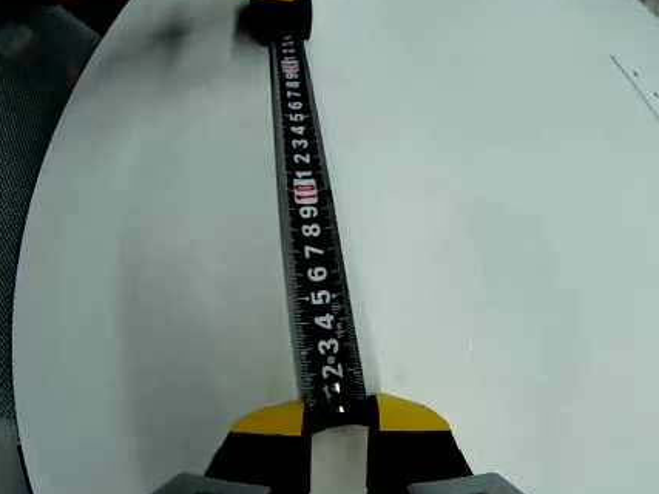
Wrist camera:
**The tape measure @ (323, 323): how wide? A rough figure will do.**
0.02 meters

